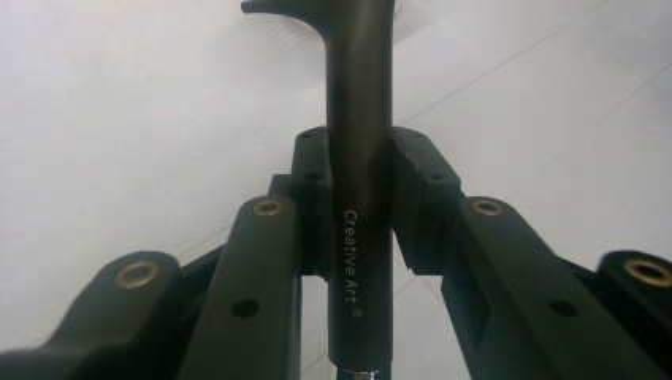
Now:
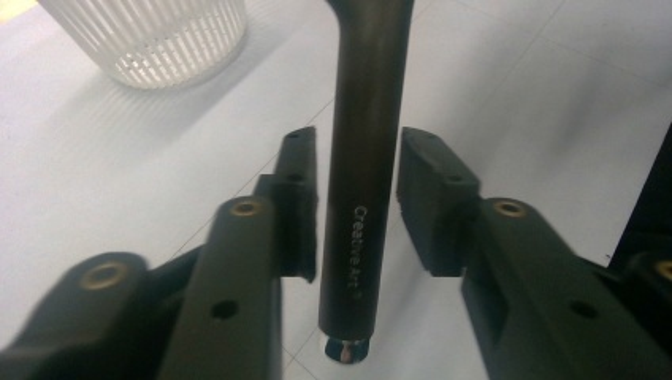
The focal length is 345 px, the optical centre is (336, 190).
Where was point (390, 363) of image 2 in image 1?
hidden
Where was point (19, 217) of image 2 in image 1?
[194, 102]
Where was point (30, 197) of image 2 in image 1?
[204, 88]
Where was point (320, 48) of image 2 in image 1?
[461, 39]
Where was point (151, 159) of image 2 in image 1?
[309, 87]
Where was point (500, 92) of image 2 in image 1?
[608, 120]
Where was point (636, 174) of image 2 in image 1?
out of view
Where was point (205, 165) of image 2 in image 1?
hidden
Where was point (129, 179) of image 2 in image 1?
[289, 98]
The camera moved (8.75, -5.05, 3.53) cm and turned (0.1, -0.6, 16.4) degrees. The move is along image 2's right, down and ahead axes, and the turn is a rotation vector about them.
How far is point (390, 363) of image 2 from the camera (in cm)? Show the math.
Same point in image 1: hidden, so can't triangulate
Depth ≈ 17.4 cm
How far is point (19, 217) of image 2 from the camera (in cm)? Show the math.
Same point in image 1: (194, 102)
Lens distortion: small
Without the rotation = (194, 102) rotated by (-0.1, 0.6, -16.4) degrees = (179, 146)
Parallax in x = 179 - 19 = 160 px
Pixels from centre = 179 - 336 = -157 px
Depth = (focal length × move right - pixels from centre × move ahead) / parallax = (345 × 8.75 - (-157) × 3.53) / 160 = (3018.75 - (-554.21)) / 160 = 3572.96 / 160 = 22.3 cm
